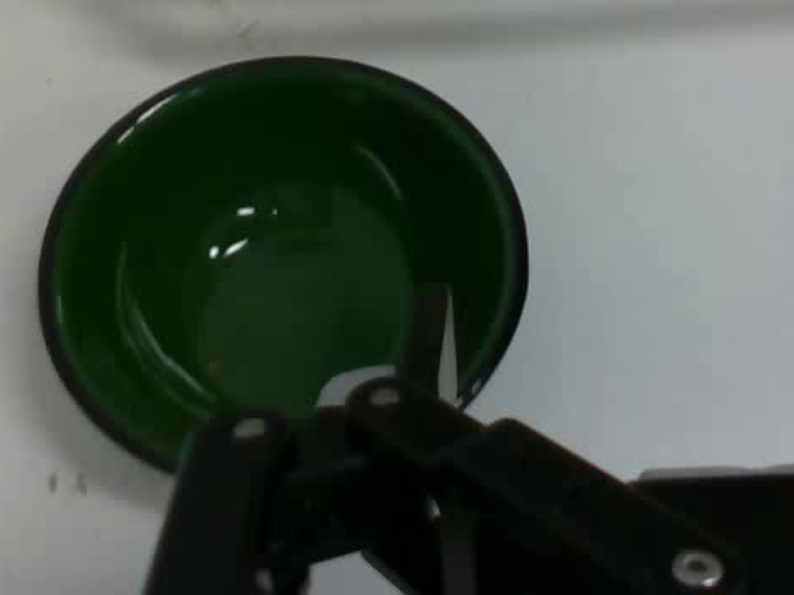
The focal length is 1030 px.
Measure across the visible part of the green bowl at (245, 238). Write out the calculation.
Physical span ≈ 15.0 cm
Edges: (40, 302), (516, 197)
Span in the image = √((516 − 40)² + (302 − 197)²) = 487 px
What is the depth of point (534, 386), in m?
0.360
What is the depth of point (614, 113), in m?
0.408
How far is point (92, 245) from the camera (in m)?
0.326
